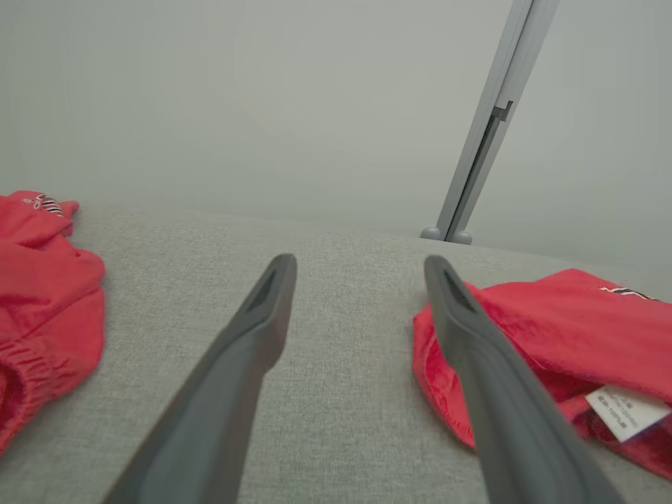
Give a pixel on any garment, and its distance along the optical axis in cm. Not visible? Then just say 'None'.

659,349, 20.1 cm

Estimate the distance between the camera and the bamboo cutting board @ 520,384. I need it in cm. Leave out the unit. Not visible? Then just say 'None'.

None

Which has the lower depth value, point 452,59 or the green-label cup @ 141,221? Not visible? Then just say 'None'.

None

